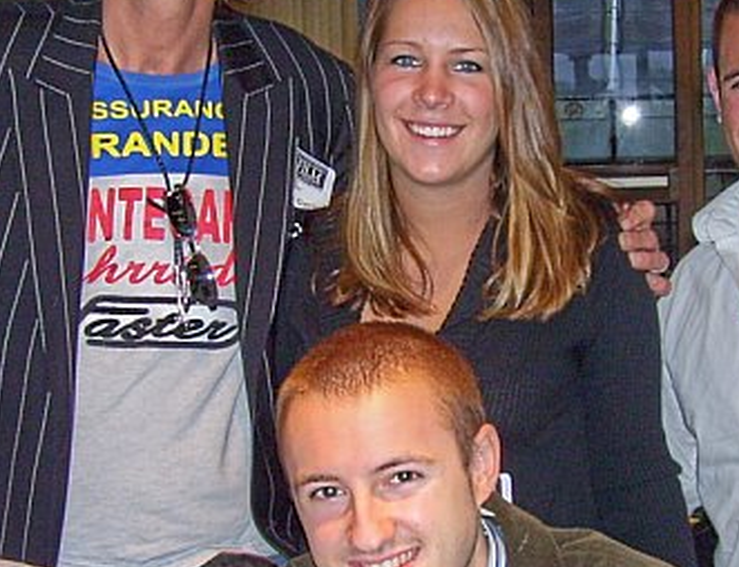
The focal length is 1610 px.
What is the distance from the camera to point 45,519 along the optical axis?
2.01 m

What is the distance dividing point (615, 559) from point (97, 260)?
2.49 ft

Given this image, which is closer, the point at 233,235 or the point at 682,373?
the point at 233,235

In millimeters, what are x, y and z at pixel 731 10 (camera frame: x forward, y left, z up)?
(2433, -548, 414)

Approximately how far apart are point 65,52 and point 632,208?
0.80 metres

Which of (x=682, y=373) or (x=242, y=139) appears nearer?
(x=242, y=139)

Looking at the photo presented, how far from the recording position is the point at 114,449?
2.02 meters

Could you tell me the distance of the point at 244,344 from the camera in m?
2.06

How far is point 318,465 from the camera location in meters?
1.74

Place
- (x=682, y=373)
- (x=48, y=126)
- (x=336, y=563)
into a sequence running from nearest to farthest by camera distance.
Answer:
(x=336, y=563) → (x=48, y=126) → (x=682, y=373)

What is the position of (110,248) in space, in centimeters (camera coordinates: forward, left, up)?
(206, 33, 4)

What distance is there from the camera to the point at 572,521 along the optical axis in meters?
1.98

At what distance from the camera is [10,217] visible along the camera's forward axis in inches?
80.0

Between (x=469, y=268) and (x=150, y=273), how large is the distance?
1.35 ft

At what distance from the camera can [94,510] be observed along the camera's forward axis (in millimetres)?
2038

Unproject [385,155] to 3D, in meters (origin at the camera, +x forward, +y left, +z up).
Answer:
(2.16, -0.02, 0.17)

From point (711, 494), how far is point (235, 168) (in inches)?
35.9

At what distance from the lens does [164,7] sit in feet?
6.90

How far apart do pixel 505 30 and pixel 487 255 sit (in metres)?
0.29

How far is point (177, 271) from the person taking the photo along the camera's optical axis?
2.04 metres

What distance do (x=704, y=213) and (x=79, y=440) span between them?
3.51ft

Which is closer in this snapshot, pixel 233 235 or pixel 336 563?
pixel 336 563

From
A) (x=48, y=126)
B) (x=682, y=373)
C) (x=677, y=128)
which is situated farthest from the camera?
(x=677, y=128)
